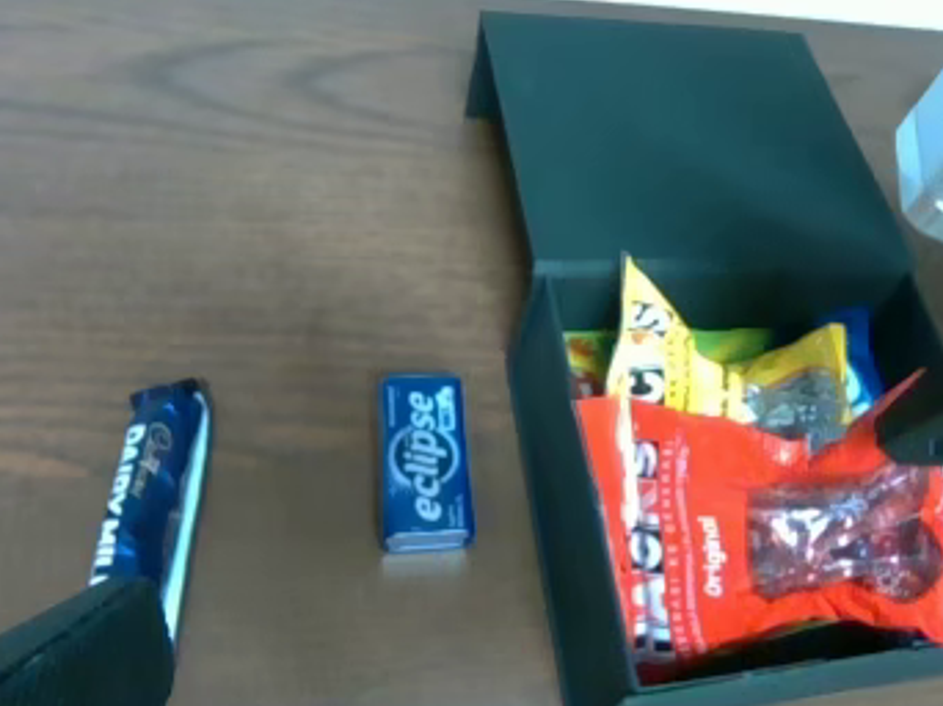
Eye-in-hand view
1. Measuring sideways from the lid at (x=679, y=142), which edge of the frame, right or left, could a ruler reach only in the longest distance?
Left
2. Would it be wrong to say the gripper is to the right of the lid in the wrist camera image?
Yes
3. Quick one, camera's view: which side of the yellow packet at (x=776, y=392) is farther from the gripper, left or right?
Right
4. Which half of the frame is the worse place to drop a tool that must not touch the yellow packet at (x=776, y=392), left or right?
Right
